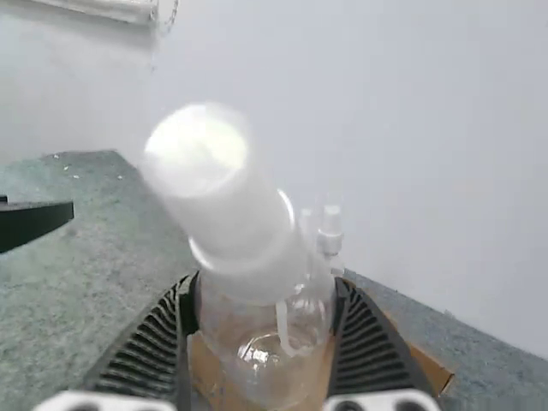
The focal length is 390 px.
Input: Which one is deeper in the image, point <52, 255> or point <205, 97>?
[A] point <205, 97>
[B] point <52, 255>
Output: A
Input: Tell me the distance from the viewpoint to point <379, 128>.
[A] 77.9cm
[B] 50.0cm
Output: B
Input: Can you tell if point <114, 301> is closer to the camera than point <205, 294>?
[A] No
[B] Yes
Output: A
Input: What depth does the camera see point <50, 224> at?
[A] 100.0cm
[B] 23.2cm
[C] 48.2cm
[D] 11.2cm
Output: B
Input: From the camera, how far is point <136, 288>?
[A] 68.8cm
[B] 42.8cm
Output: B
